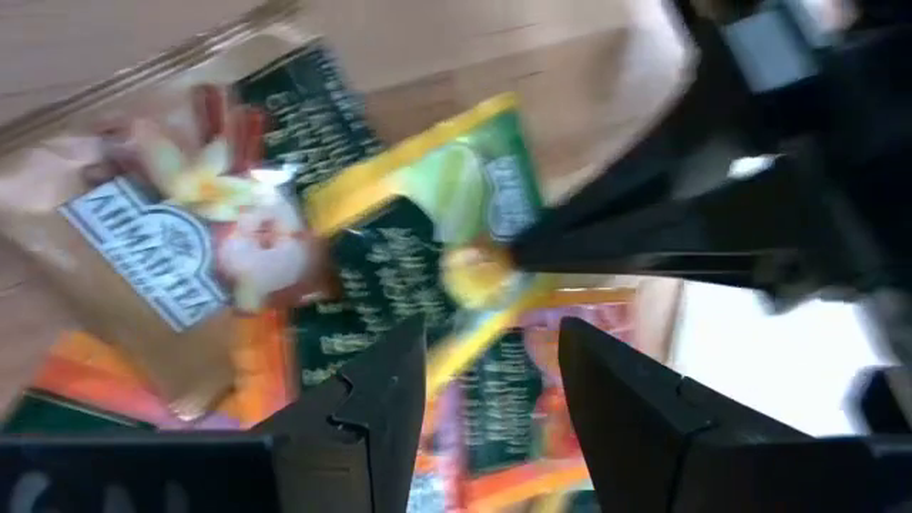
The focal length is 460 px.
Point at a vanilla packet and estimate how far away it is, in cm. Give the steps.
Location: (160, 168)
Edge pixels: (71, 300), (332, 60)
Size in the image = √((332 - 71)² + (300 - 60)²) = 355 px
Physical size ≈ 7.8 cm
Distance = focal length · physical size / size in the image = 460 · 7.8 / 355 = 10.1 cm
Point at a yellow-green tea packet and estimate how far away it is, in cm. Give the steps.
Location: (422, 208)
Edge pixels: (403, 143), (497, 333)
Size in the image = √((497 - 403)² + (333 - 143)²) = 212 px
Physical size ≈ 6.3 cm
Distance = focal length · physical size / size in the image = 460 · 6.3 / 212 = 13.7 cm
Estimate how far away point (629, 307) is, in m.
0.181
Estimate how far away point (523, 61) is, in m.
0.152
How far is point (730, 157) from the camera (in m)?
0.135
